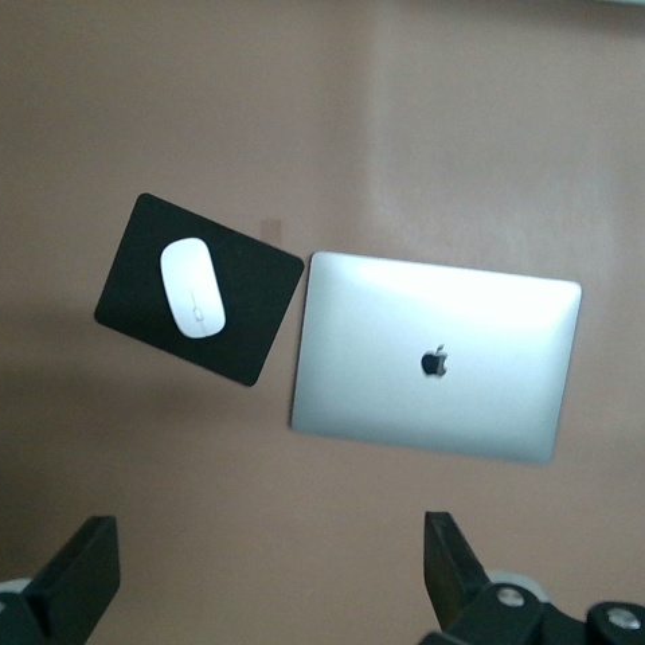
If held right in front of the wrist camera, which would block less of the view, the white mouse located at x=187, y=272 or the silver-grey laptop? Answer: the white mouse
In a largest-first ranking, would it be wrong to place the white mouse ahead of the silver-grey laptop? Answer: yes
If a finger tracing straight across the picture must touch the silver-grey laptop before the white mouse, does it start from the right or left? Answer: right
If you traced a finger across the picture starting from its right side, would it hit the white mouse after the silver-grey laptop? Answer: yes
